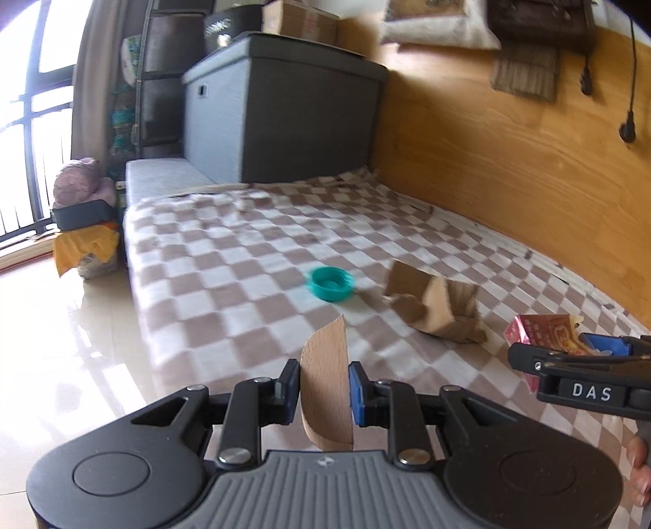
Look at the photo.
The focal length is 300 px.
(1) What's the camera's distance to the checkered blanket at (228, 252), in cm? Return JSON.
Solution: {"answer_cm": 38.8}
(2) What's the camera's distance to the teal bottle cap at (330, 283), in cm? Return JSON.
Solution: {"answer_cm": 35.2}
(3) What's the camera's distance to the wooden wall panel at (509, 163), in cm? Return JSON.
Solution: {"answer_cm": 47.5}
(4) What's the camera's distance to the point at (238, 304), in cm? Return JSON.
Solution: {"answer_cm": 29.9}
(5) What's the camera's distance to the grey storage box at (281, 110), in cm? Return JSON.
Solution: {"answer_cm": 54.8}
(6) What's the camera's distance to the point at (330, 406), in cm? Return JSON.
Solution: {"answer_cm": 12.1}
